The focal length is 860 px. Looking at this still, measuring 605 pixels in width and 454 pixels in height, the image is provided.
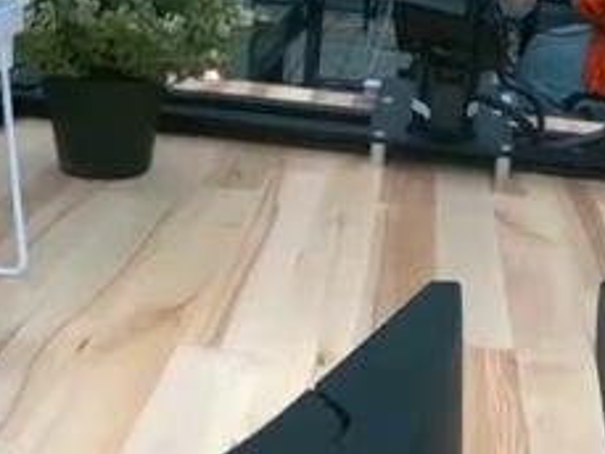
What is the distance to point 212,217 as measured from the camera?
1.988 ft

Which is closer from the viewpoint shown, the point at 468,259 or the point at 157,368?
the point at 157,368

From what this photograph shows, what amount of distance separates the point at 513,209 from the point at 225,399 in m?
0.316

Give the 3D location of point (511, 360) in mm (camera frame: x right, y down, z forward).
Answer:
(112, 72, 452)

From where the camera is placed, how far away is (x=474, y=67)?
71.0 cm

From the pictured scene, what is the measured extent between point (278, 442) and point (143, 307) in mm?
431

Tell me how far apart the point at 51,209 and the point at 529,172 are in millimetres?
379

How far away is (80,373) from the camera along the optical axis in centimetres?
43.3

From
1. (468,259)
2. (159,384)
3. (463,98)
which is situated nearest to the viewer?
(159,384)

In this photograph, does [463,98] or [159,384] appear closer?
[159,384]

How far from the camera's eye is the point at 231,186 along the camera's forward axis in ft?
2.159

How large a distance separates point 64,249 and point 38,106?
25.1 cm

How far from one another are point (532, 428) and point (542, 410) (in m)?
0.017

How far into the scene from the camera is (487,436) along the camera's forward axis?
1.287ft

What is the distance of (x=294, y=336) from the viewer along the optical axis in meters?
0.469

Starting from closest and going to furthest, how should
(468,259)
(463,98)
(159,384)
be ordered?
(159,384), (468,259), (463,98)

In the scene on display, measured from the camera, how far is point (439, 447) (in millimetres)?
79

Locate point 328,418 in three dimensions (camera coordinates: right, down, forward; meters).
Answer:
(0.002, 0.015, 0.071)

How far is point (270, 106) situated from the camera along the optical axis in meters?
0.784

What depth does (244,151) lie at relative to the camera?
726 millimetres

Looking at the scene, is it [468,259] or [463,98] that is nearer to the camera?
[468,259]

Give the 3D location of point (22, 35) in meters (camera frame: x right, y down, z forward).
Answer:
(-0.172, -0.121, 0.569)

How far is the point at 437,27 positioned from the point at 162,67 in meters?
0.230
